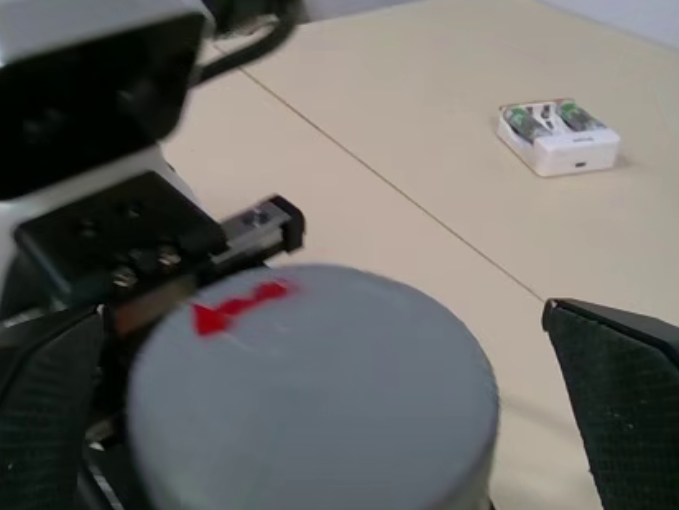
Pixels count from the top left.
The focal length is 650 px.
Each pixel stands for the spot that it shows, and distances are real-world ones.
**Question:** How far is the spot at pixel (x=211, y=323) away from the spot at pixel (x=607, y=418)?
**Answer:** 5.4 centimetres

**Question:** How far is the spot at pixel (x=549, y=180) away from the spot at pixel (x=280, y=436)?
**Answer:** 44.6 centimetres

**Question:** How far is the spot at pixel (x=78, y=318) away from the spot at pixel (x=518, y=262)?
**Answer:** 35.1 centimetres

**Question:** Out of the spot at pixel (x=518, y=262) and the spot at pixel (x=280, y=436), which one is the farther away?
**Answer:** the spot at pixel (x=518, y=262)

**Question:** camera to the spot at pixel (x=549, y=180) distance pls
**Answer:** 48.4 centimetres

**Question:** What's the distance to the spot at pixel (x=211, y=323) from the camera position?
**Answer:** 8.7 centimetres

